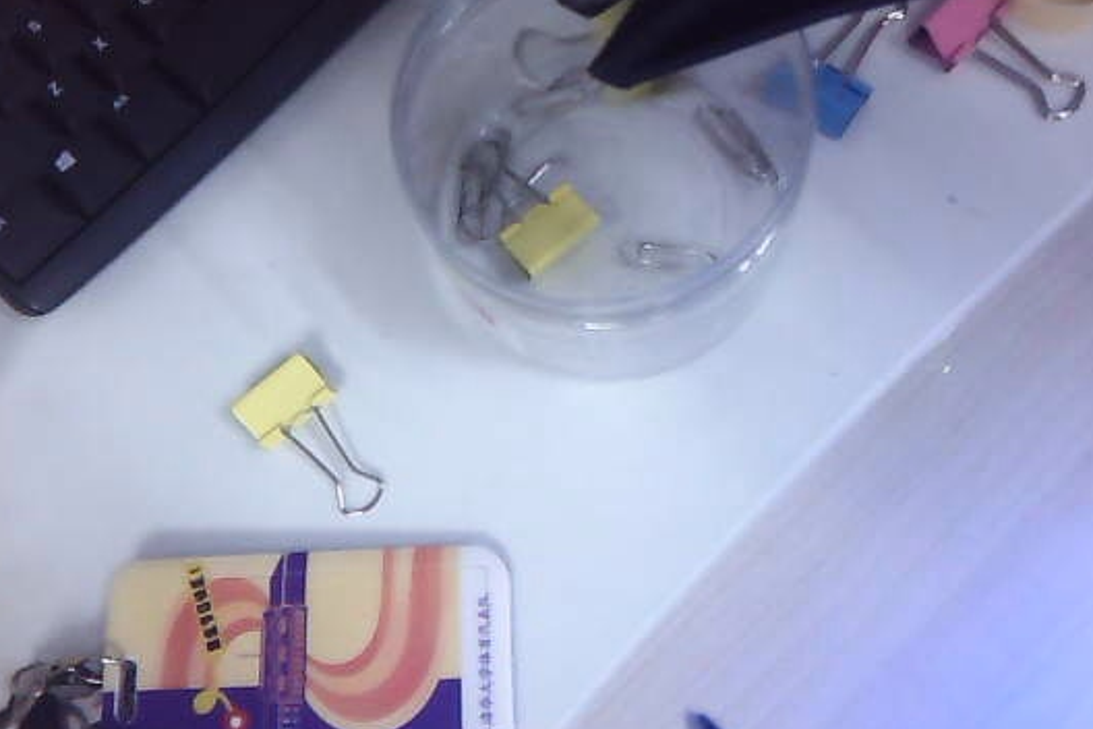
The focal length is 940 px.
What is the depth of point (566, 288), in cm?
27.3
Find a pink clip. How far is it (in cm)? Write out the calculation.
Position in the image: (959, 21)
Endpoints: (942, 3), (983, 35)
Span in the image = √((983 - 942)² + (35 - 3)²) = 52 px
Real span ≈ 1.5 cm
Depth = focal length · real span / span in the image = 940 · 1.5 / 52 = 27.1 cm
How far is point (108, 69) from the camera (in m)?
0.284
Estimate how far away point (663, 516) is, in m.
0.257
